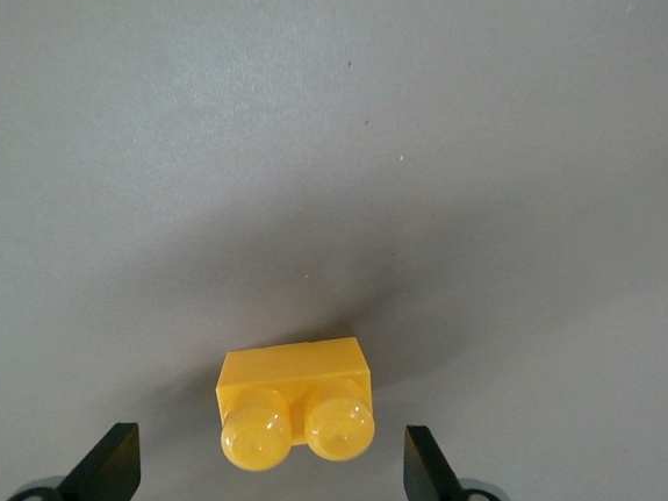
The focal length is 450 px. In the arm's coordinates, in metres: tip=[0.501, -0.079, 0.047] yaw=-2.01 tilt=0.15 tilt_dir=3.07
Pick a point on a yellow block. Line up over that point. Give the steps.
Yellow block: at (294, 403)
Spot straight below the gripper: (273, 433)
Gap right in the picture ≈ 0.008 m
Gap up in the picture ≈ 0.004 m
Picture right, in the arm's axes = (cos(yaw), sin(yaw)) = (cos(-2.01), sin(-2.01)) = (-0.425, -0.905)
Picture up, in the arm's axes = (-sin(yaw), cos(yaw)) = (0.905, -0.425)
Move = gap right * picture right + gap up * picture up = 0.008 * (-0.425, -0.905) + 0.004 * (0.905, -0.425) = (0.000, -0.009) m
New position = tip + move = (0.501, -0.079) + (0.000, -0.009) = (0.501, -0.088) m
Distance to move = sqrt(0.000^2 + (-0.009)^2) = 0.009 m
Already lined up (within 0.02 m)? 0.009 < 0.02, so yes
